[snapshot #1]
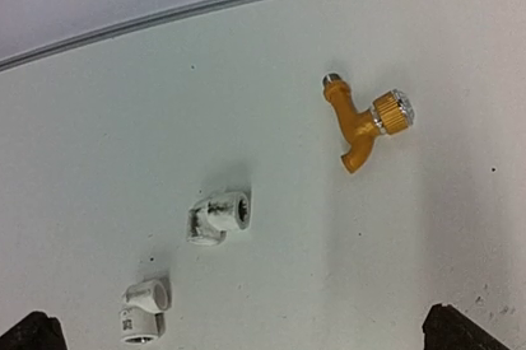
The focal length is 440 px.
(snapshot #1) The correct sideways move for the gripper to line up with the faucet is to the right.
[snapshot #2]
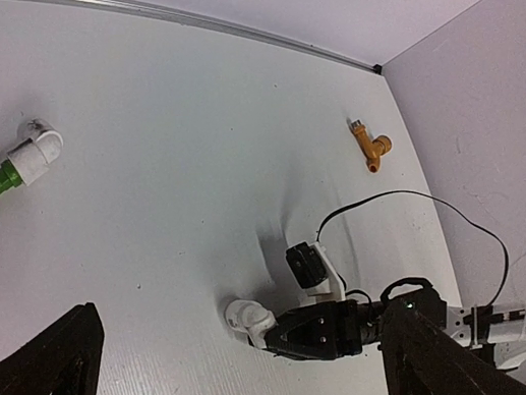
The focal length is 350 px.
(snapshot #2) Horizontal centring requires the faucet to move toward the right.
